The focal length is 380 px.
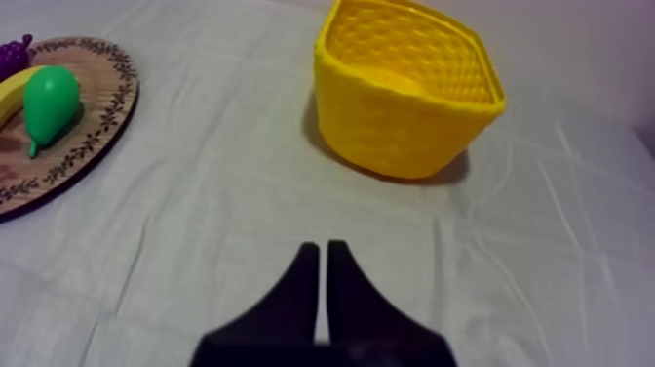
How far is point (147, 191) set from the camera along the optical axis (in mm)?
295

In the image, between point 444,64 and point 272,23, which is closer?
point 444,64

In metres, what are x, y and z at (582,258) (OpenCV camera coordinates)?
(0.278, 0.083, 0.362)

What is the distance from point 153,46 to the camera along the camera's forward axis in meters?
0.434

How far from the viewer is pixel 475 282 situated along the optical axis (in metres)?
0.312

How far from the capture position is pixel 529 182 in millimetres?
425

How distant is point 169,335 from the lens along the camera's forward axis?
22.5 centimetres

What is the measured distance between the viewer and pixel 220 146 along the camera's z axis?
0.347 meters

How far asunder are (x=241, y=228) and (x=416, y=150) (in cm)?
16.5

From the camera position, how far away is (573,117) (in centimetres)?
58.3

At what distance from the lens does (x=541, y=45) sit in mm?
596

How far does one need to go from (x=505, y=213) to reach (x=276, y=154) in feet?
0.806

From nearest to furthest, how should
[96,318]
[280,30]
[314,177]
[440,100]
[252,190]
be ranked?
[96,318] < [440,100] < [252,190] < [314,177] < [280,30]

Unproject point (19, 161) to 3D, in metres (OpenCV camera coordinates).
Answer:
(-0.312, -0.023, 0.274)

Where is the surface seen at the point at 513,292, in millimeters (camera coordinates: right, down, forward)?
(161, 99, 313)

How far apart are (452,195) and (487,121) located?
3.77 inches

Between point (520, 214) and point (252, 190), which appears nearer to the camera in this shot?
point (252, 190)

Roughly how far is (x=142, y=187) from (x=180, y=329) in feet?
0.432

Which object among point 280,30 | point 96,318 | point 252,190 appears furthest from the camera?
point 280,30

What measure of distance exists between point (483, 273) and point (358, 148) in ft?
0.533

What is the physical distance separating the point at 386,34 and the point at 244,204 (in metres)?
0.291

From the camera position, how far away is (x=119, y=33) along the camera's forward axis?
1.446ft

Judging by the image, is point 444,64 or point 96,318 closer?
point 96,318
